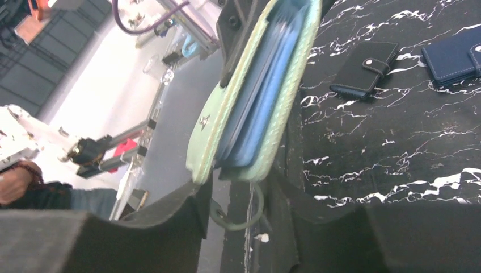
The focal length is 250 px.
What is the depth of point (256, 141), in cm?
7.6
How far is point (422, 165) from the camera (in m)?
0.309
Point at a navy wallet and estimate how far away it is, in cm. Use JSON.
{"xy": [454, 57], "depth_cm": 33.4}
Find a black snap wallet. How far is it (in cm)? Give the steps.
Position in the image: (363, 68)
Edge pixels: (347, 97), (382, 41)
Size in the image = √((382 − 347)² + (97 − 41)²) = 66 px
Real size ≈ 11.1 cm
Depth = focal length × real size / size in the image = 250 × 11.1 / 66 = 42.0 cm
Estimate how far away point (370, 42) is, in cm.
43.6
